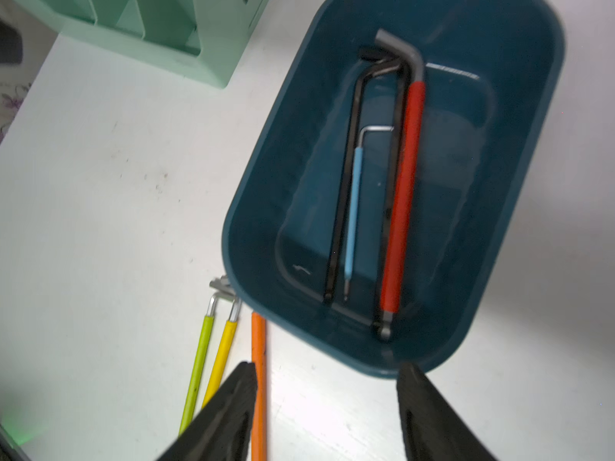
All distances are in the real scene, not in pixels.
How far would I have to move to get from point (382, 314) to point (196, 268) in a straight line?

7.3 in.

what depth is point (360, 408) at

7.9 in.

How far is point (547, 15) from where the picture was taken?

5.9 in.

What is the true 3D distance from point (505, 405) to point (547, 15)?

9.4 in.

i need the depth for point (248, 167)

7.6 in.

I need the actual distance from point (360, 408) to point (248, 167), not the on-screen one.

7.6 in.

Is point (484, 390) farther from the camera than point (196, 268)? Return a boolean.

False

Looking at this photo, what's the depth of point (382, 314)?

7.3 in.

